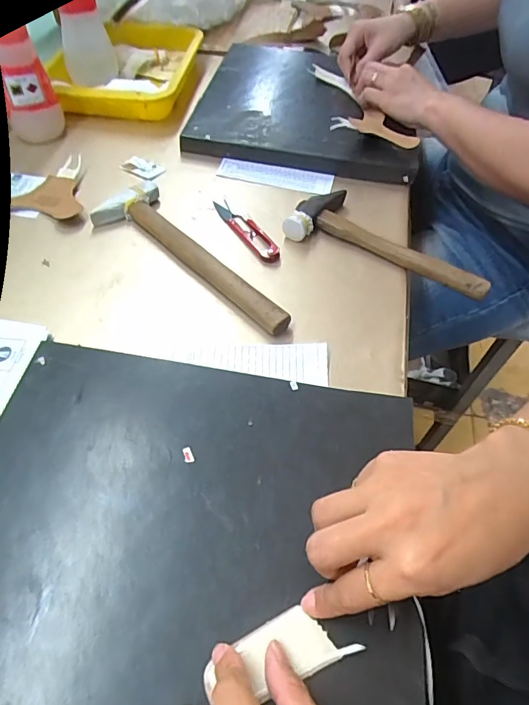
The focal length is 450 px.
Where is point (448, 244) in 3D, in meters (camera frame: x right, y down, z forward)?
(0.265, -0.156, 0.655)

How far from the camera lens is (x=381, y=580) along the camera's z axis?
0.228 metres

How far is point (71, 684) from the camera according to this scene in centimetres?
24.2

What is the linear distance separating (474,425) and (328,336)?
951 millimetres

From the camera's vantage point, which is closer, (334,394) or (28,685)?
(28,685)

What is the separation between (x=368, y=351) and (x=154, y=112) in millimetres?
445

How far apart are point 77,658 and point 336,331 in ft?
1.005

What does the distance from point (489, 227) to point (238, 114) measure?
1.238ft

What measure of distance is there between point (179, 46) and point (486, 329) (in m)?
0.656

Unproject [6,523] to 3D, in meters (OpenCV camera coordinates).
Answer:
(-0.165, 0.110, 0.291)

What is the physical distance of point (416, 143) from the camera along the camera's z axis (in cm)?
54.4

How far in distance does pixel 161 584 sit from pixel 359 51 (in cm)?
72.4

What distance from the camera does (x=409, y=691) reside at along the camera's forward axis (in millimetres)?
247

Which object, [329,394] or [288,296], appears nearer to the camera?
[329,394]

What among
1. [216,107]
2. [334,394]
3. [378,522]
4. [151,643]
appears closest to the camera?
[378,522]

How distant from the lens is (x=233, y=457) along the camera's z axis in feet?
1.058

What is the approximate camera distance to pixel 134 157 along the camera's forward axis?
1.872ft

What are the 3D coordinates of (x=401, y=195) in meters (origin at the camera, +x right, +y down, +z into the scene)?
(0.169, -0.193, 0.558)

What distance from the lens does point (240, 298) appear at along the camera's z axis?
424 millimetres

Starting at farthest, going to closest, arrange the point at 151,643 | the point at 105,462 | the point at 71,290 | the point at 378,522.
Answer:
1. the point at 71,290
2. the point at 105,462
3. the point at 151,643
4. the point at 378,522

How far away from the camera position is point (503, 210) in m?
0.618

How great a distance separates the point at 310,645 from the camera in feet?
0.848

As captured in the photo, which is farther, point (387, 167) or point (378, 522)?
point (387, 167)
